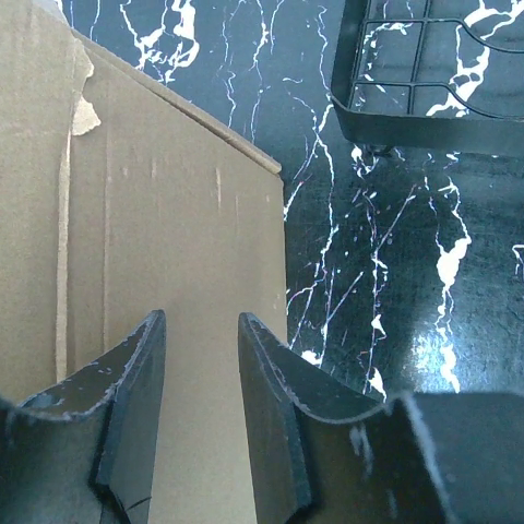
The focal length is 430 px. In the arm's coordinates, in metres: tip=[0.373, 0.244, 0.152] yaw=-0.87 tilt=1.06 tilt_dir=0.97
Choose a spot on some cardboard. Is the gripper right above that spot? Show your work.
Cardboard: at (37, 210)
Going straight down, the gripper lands at: (294, 322)
Offset right in the picture ≈ -0.031 m
Offset up in the picture ≈ 0.033 m
Picture right, in the arm's axes = (cos(yaw), sin(yaw)) = (cos(-0.87), sin(-0.87)) = (0.645, -0.764)
Picture up, in the arm's axes = (-sin(yaw), cos(yaw)) = (0.764, 0.645)
Move = offset right × picture right + offset up × picture up = -0.031 × (0.645, -0.764) + 0.033 × (0.764, 0.645) = (0.005, 0.045) m
Target = tip + move = (0.373, 0.244) + (0.005, 0.045) = (0.378, 0.289) m
Length of the move = √(0.005² + 0.045²) = 0.045 m
Lined up (within 0.02 m)? 0.045 ≥ 0.02, so no
